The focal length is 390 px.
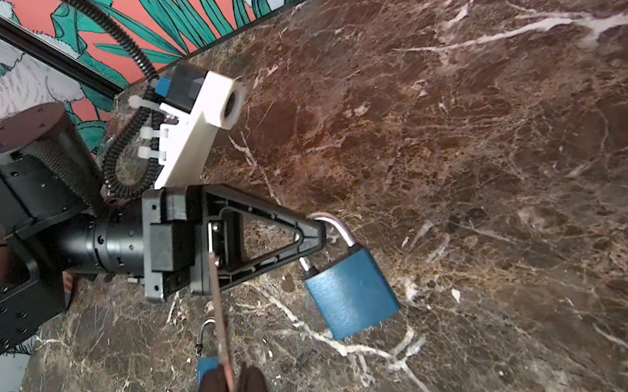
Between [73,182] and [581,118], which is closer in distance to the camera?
[73,182]

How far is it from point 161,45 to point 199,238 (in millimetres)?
575

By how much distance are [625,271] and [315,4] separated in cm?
38.1

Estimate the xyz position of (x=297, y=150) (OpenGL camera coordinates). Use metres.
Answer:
(-0.022, 0.046, -0.425)

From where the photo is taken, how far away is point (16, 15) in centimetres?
64.4

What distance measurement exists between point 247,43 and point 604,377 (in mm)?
486

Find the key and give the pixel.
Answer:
[221, 318]

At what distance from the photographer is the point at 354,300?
0.793ft

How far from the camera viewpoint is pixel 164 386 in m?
0.43

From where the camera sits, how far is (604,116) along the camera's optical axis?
11.19 inches

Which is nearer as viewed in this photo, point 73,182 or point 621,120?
point 73,182

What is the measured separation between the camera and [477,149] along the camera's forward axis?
32.0 centimetres

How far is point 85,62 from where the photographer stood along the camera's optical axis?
0.77 meters

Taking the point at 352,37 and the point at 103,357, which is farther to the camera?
the point at 103,357

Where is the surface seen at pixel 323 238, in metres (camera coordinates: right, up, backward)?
(0.003, -0.024, -0.249)

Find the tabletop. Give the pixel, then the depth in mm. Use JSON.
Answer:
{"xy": [575, 110], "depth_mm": 293}

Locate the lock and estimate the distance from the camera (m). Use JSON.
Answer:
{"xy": [351, 296], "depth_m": 0.242}

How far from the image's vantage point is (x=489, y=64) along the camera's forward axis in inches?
13.18

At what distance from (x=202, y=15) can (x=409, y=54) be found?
0.38m

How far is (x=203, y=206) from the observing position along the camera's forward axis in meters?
0.24
